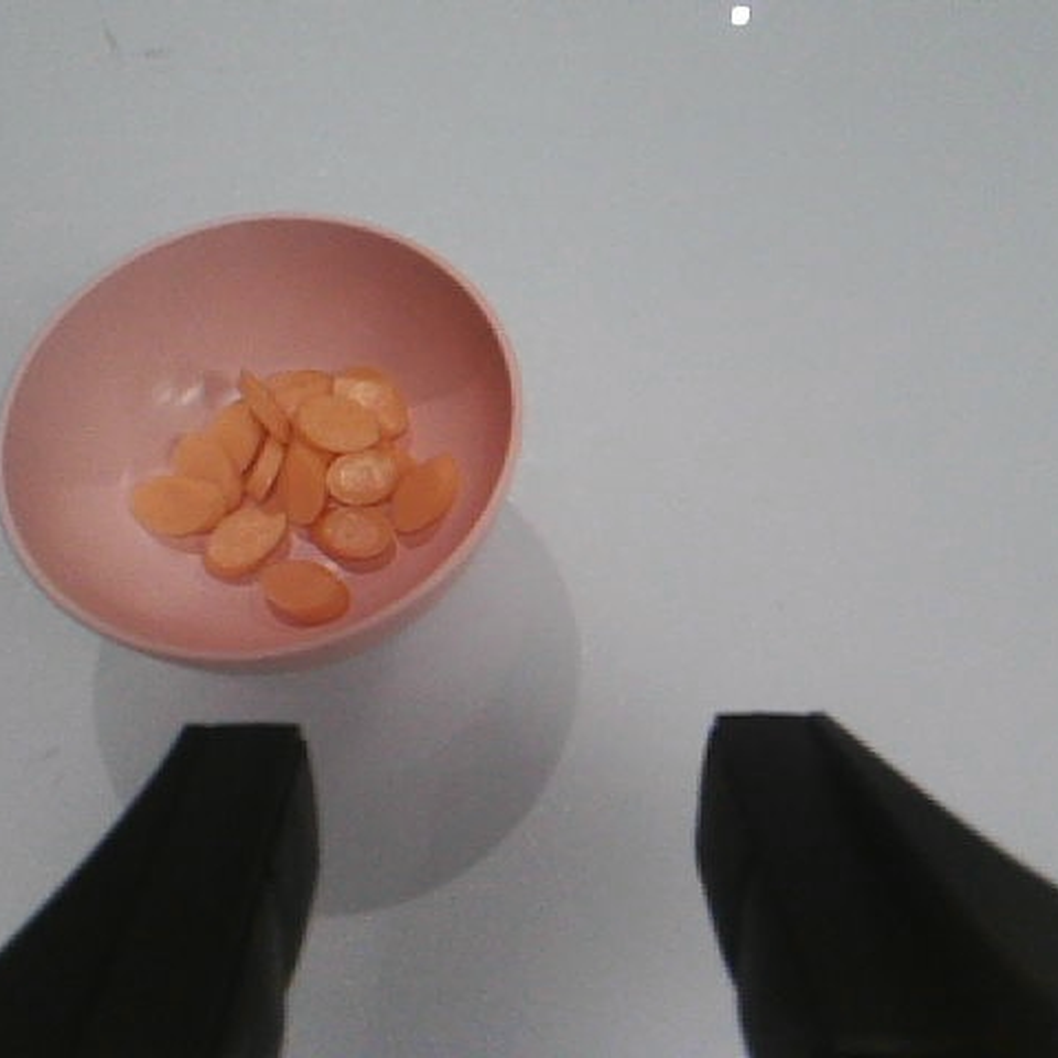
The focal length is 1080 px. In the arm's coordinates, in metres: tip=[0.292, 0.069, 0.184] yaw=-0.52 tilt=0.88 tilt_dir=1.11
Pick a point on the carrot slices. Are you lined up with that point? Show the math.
Carrot slices: at (309, 481)
Spot straight below the gripper: (561, 987)
Offset right in the image ≈ -0.065 m
Offset up in the image ≈ 0.132 m
Image right, in the arm's axes = (cos(yaw), sin(yaw)) = (cos(-0.52), sin(-0.52)) = (0.868, -0.497)
Image up, in the arm's axes = (-sin(yaw), cos(yaw)) = (0.497, 0.868)
Move = offset right * image right + offset up * image up = -0.065 * (0.868, -0.497) + 0.132 * (0.497, 0.868) = (0.009, 0.147) m
Goal = tip + move = (0.292, 0.069) + (0.009, 0.147) = (0.301, 0.216) m
Distance to move = sqrt(0.009^2 + 0.147^2) = 0.147 m
Lined up (within 0.02 m)? 0.147 >= 0.02, so no
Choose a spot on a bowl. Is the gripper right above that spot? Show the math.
Bowl: at (256, 439)
Spot straight below the gripper: (561, 987)
Offset right in the image ≈ -0.083 m
Offset up in the image ≈ 0.149 m
Image right, in the arm's axes = (cos(yaw), sin(yaw)) = (cos(-0.52), sin(-0.52)) = (0.868, -0.497)
Image up, in the arm's axes = (-sin(yaw), cos(yaw)) = (0.497, 0.868)
Move = offset right * image right + offset up * image up = -0.083 * (0.868, -0.497) + 0.149 * (0.497, 0.868) = (0.002, 0.171) m
Goal = tip + move = (0.292, 0.069) + (0.002, 0.171) = (0.294, 0.240) m
Distance to move = sqrt(0.002^2 + 0.171^2) = 0.171 m
Lined up (within 0.02 m)? 0.171 >= 0.02, so no
